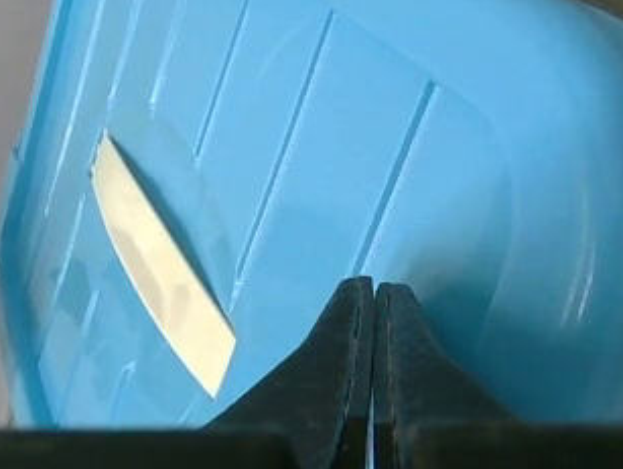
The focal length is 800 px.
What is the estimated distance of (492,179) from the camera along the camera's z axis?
0.14 m

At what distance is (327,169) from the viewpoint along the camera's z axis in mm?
180

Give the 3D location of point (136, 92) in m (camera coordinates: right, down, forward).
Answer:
(-0.060, -0.050, 0.283)

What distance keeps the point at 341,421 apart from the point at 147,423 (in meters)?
0.18

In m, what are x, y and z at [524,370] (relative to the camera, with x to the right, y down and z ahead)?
(0.032, 0.020, 0.118)

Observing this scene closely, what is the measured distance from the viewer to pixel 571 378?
112mm

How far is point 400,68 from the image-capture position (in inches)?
6.29

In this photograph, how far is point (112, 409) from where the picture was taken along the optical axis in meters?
0.28

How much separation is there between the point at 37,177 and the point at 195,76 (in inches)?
6.45

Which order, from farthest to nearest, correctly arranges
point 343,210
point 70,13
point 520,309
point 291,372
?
point 70,13 → point 343,210 → point 520,309 → point 291,372

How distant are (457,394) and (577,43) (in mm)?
61

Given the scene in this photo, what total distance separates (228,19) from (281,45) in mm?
33

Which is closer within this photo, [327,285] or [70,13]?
[327,285]

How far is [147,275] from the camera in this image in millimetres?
251

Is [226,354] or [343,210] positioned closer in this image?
[343,210]

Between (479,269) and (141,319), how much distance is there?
152mm

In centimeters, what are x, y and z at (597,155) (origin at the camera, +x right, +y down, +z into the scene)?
(4.1, -1.1, 11.2)

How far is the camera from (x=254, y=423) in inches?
3.25

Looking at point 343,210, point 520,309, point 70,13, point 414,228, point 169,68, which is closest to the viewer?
point 520,309

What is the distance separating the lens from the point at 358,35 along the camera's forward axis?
173mm

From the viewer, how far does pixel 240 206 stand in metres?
0.21

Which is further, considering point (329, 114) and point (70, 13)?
point (70, 13)

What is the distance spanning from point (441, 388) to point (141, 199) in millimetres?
188
